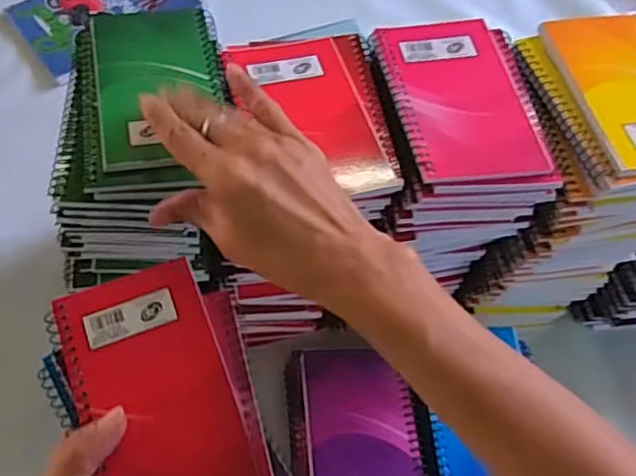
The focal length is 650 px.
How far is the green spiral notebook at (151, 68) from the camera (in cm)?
42.0
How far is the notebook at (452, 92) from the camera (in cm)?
42.0
